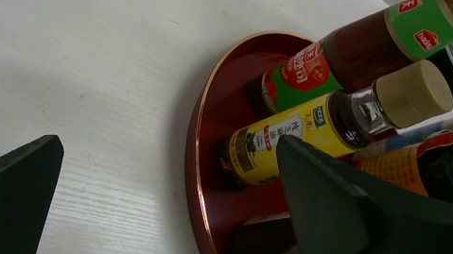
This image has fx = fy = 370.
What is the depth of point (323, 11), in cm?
48.1
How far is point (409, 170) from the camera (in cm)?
26.6
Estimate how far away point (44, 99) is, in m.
0.23
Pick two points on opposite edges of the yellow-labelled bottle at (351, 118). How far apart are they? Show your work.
Real size ≈ 14.7 cm
Edge pixels: (223, 164), (447, 84)
Apparent size = √((447 - 223)² + (164 - 84)²) = 238 px
